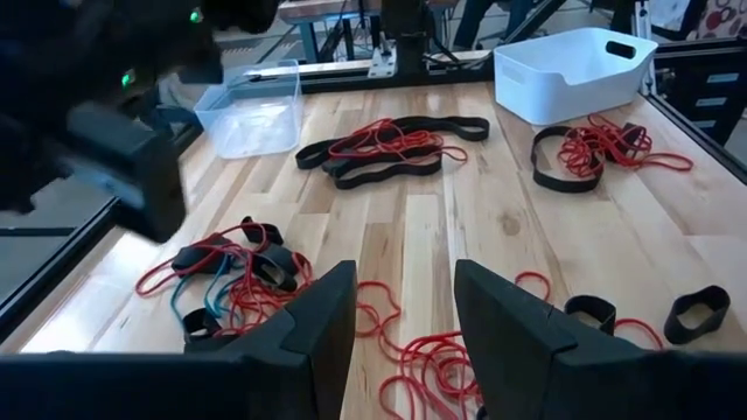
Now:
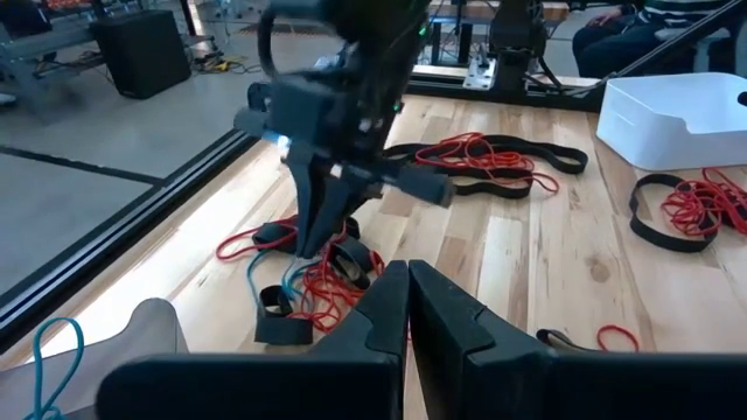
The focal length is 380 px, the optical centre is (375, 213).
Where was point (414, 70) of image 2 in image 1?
[322, 69]
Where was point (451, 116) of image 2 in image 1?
[361, 107]
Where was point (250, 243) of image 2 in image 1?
[170, 272]
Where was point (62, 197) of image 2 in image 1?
out of view
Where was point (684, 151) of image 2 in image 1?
[569, 102]
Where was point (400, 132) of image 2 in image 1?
[313, 132]
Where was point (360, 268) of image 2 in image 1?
[284, 272]
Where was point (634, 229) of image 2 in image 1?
[536, 180]
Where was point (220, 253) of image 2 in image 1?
[140, 290]
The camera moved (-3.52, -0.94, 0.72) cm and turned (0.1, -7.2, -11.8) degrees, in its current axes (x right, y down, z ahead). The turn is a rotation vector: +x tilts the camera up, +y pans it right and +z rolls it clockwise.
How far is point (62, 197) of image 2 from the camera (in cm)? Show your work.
Match in image 1: out of view, so can't triangulate
Depth ~ 199.3 cm
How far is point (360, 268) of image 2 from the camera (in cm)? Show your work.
Match in image 1: (284, 272)
Lens distortion: small
Corrected for the turn = (284, 272) rotated by (-0.1, 7.2, 11.8) degrees = (323, 257)
Parallax in x = 323 - 360 = -37 px
Pixels from centre = 323 - 375 = -52 px
Depth = (focal length * move right - pixels from centre * move ahead) / parallax = (380 * (-3.52) - (-52) * 0.72) / (-37) = (-1337.6 - (-37.44)) / (-37) = -1300.16 / (-37) = 35.1 cm
